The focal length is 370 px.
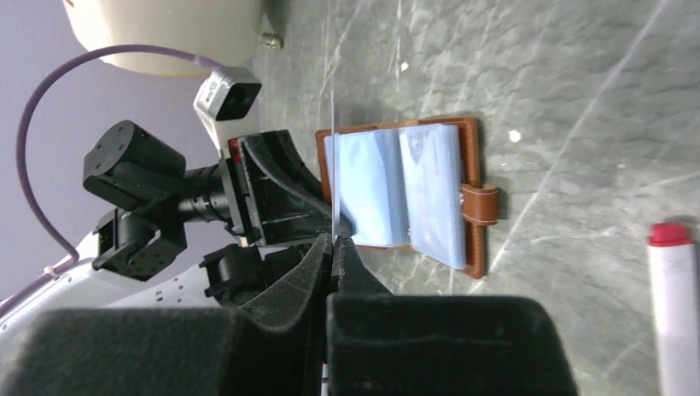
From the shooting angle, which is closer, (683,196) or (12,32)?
(683,196)

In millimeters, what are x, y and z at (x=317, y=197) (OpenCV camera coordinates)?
(-30, 0, 341)

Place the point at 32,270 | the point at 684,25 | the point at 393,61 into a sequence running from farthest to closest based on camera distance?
the point at 32,270, the point at 393,61, the point at 684,25

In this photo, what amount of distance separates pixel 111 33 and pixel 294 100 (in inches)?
8.86

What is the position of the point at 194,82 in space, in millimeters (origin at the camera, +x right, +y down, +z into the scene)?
(-290, -216, 688)

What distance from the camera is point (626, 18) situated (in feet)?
0.464

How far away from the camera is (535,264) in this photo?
0.202 metres

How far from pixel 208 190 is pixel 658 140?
33.1 cm

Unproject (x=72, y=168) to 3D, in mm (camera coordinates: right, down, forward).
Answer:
(-484, -52, 644)

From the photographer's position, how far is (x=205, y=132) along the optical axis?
72.5cm

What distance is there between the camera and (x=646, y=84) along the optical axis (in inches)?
5.50

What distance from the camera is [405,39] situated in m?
0.269

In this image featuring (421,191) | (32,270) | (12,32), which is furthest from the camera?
(32,270)

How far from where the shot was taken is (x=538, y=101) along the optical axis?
18.2 centimetres

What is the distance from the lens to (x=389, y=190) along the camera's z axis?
0.289 m

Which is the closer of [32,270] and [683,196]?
[683,196]

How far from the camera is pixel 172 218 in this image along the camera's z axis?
386 millimetres

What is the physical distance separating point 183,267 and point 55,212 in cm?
25.1

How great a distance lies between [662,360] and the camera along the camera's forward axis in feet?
0.484

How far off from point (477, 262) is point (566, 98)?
0.109 m

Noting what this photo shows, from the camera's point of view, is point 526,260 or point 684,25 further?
point 526,260

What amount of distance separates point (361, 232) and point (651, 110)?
215 millimetres

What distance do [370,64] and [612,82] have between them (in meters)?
0.205
